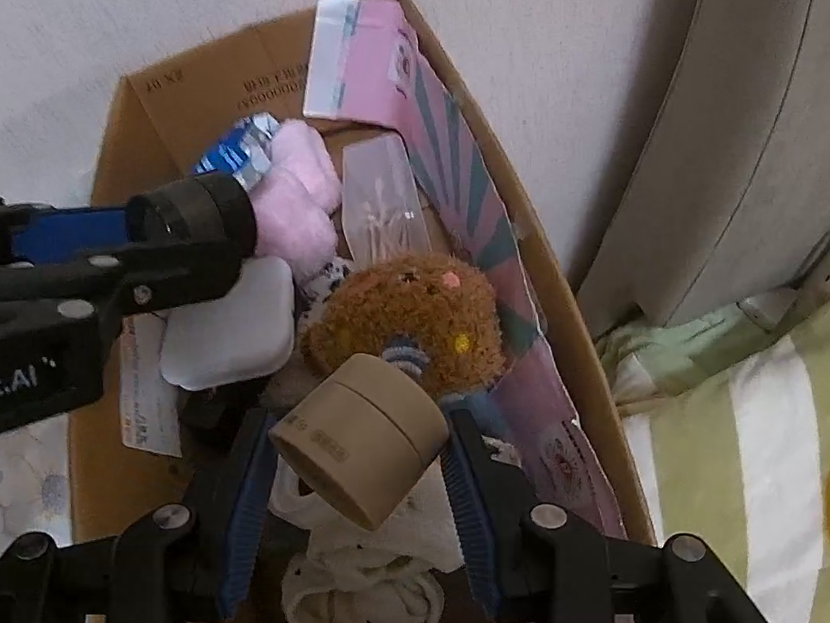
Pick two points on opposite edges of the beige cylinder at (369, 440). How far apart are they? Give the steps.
Real size ≈ 3.1 cm
Opposite edges: (316, 387), (413, 484)
Size in the image = √((413 − 316)² + (484 − 387)²) = 137 px
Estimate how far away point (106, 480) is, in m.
0.132
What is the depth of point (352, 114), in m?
0.279
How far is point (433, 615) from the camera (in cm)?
13.3
